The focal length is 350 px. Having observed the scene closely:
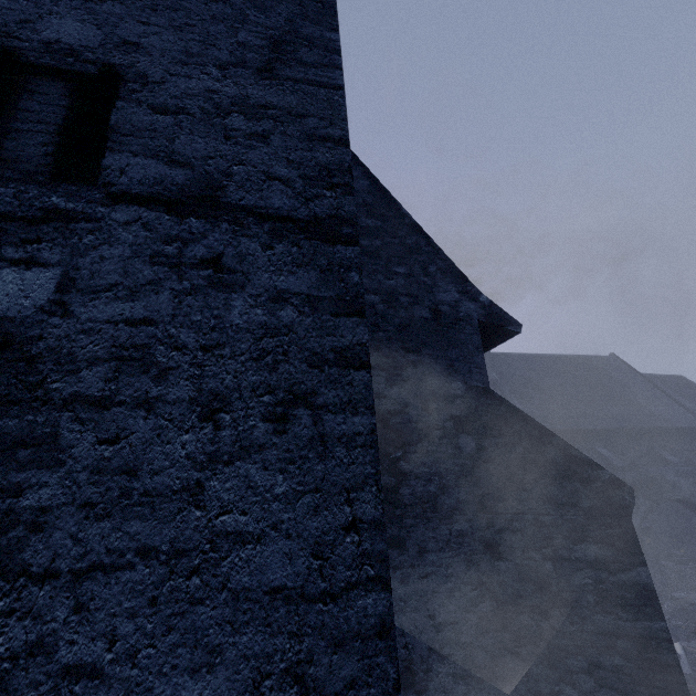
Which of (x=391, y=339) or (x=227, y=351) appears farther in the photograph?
(x=391, y=339)

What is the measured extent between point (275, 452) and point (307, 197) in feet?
4.59

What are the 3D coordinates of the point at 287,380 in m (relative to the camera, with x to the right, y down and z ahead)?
(-0.28, 0.15, 1.62)

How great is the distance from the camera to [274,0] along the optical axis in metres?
2.55

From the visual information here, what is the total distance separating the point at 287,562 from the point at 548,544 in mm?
3533

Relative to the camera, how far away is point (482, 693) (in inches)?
137

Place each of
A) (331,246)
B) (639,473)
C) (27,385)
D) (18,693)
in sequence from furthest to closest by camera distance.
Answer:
(639,473), (331,246), (27,385), (18,693)

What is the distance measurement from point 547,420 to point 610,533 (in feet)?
63.5

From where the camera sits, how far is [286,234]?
1892 mm

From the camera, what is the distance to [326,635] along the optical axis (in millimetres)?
1328

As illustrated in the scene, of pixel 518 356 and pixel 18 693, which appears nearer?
pixel 18 693

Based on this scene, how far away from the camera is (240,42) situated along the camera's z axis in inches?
91.2

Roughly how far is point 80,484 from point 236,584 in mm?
692

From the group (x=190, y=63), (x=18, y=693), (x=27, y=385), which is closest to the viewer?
(x=18, y=693)

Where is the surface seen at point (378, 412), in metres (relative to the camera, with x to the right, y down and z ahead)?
(0.36, 0.77, 4.21)

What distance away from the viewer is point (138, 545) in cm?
129

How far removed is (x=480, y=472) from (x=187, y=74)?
4503 mm

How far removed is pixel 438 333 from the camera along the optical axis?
477 centimetres

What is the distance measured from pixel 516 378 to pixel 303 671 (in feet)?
83.0

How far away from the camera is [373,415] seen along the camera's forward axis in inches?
65.4

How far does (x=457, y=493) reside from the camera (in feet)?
13.4

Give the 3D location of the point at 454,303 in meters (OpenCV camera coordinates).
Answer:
(1.51, -0.63, 5.00)
